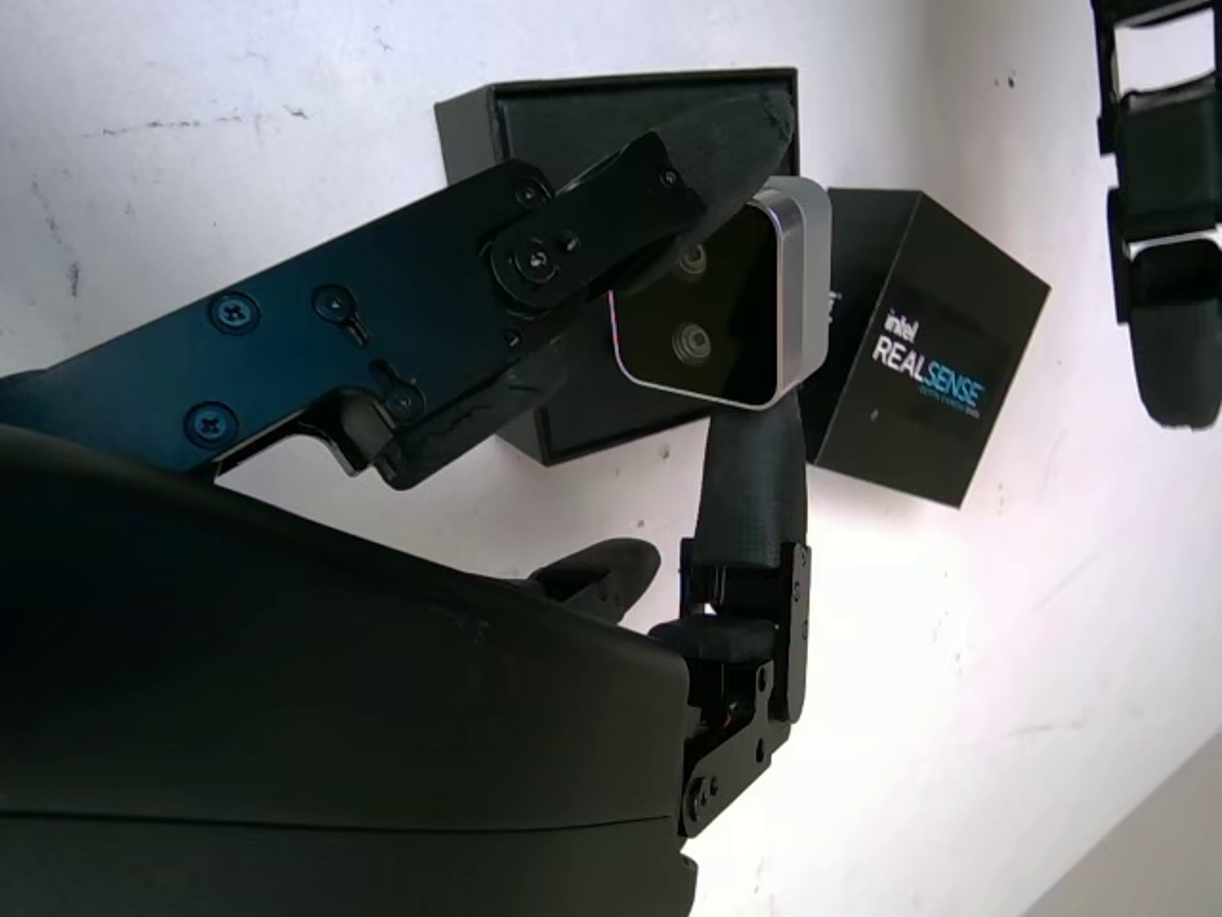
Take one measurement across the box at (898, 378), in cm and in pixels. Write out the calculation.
Real size ≈ 9.2 cm
Edges: (868, 481), (948, 213)
Apparent size = √((948 - 868)² + (481 - 213)²) = 280 px
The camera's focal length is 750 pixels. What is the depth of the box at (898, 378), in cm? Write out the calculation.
Depth = focal length · real size / apparent size = 750 · 9.2 / 280 = 24.6 cm
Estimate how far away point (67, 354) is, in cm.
16.6
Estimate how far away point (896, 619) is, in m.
0.362
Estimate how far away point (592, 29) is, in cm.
20.5
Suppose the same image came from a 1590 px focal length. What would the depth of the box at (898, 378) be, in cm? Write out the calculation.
Depth = focal length · real size / apparent size = 1590 · 9.2 / 280 = 52.2 cm
